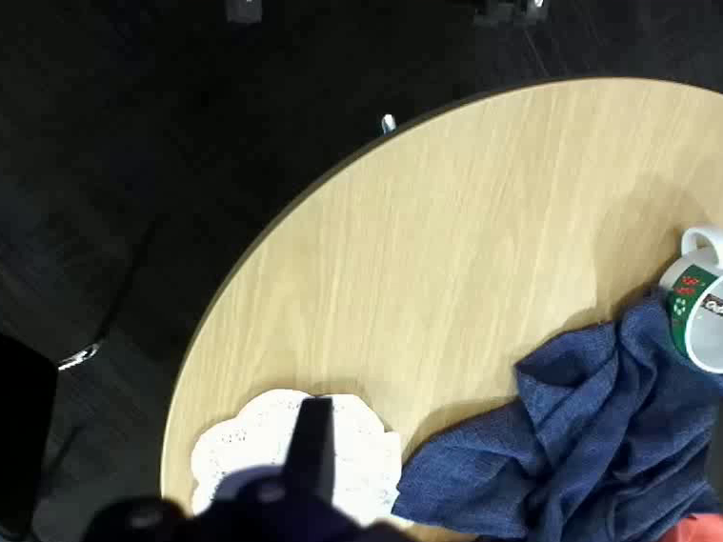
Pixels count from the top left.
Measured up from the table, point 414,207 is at 0 mm.
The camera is 632 mm above the table.
